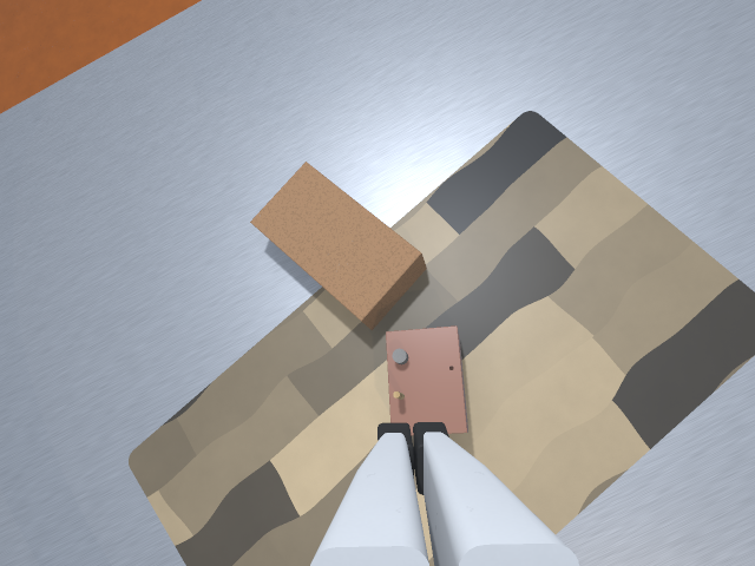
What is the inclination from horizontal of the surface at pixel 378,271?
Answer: 0 degrees
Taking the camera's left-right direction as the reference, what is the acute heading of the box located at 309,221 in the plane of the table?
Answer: 42 degrees
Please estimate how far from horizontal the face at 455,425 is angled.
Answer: 0 degrees
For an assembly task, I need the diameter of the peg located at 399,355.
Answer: 1.3 cm
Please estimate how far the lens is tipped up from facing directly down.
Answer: 19 degrees
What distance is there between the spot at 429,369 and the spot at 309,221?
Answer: 21.1 cm
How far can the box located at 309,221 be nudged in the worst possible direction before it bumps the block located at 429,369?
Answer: 3.0 cm
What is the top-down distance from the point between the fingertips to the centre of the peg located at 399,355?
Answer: 8.2 cm
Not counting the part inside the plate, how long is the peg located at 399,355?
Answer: 1.4 cm
